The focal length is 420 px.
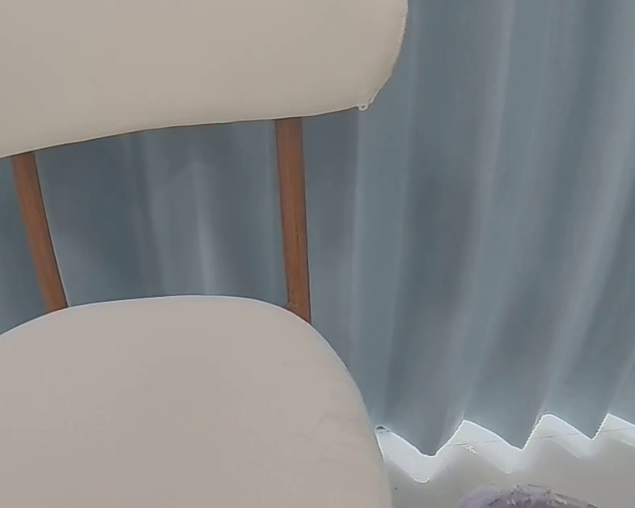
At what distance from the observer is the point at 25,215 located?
18.20 inches

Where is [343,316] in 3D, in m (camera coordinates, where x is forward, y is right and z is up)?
(0.667, 0.041, -0.098)

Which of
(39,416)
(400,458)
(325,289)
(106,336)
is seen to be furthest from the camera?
(400,458)

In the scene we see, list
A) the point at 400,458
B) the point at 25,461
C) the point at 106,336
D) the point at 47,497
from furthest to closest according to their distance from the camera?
the point at 400,458 → the point at 106,336 → the point at 25,461 → the point at 47,497

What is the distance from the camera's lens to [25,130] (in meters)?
0.39

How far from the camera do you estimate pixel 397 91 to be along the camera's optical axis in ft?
2.05

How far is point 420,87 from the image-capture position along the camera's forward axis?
63.1 cm

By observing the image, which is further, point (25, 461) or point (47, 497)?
point (25, 461)

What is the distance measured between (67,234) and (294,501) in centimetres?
52.5

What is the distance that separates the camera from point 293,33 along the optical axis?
1.129ft

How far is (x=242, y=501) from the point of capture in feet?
0.62

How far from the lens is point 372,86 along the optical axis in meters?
0.35

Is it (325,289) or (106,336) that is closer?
(106,336)

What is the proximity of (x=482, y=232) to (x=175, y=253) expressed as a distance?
458mm

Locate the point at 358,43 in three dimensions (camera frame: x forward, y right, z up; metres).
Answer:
(0.333, 0.031, 0.166)

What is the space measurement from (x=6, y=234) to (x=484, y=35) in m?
0.71

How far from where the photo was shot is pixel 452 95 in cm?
59.3

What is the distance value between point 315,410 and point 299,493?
0.232 ft

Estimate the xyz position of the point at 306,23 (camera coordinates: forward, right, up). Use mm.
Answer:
(337, -9, 186)

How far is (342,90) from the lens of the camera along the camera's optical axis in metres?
0.36

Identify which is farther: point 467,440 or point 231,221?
point 467,440

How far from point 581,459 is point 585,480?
2.80 inches

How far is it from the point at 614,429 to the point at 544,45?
0.89 metres
